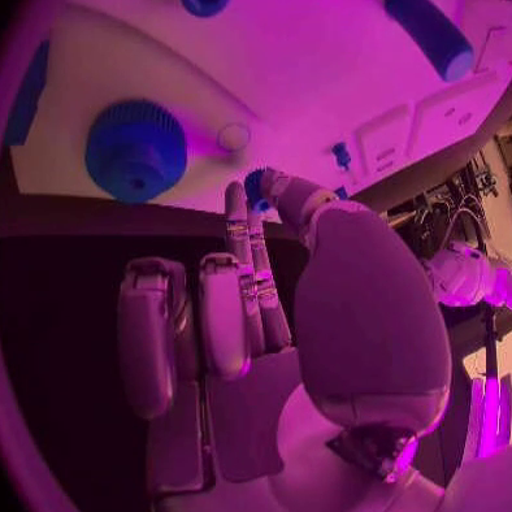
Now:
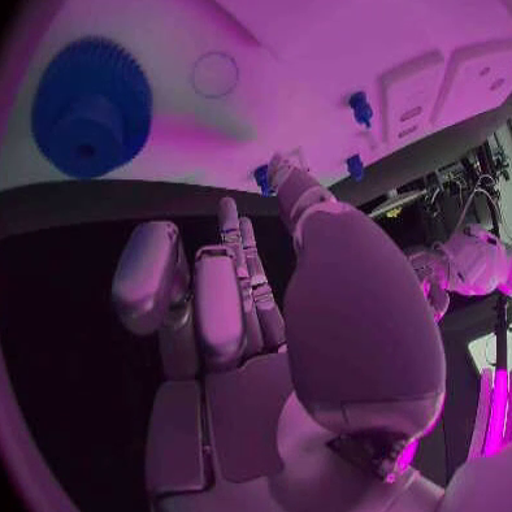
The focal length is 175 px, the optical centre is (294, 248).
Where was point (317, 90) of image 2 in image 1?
[307, 144]
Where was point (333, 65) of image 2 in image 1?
[319, 127]
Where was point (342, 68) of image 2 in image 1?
[326, 128]
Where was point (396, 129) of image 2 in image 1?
[374, 166]
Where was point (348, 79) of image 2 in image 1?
[331, 135]
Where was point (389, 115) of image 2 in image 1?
[366, 156]
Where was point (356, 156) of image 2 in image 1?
[342, 188]
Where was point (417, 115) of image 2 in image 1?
[392, 153]
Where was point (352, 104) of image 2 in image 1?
[335, 152]
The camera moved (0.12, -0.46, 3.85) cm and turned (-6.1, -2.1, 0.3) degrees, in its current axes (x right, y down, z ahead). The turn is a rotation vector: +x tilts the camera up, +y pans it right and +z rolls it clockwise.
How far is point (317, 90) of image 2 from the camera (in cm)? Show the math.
Same point in image 1: (307, 144)
Lens distortion: too large to triangulate
Depth by eye: about 9.9 cm
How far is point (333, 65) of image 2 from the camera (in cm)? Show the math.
Same point in image 1: (319, 127)
Lens distortion: too large to triangulate
Depth by eye: about 8.2 cm
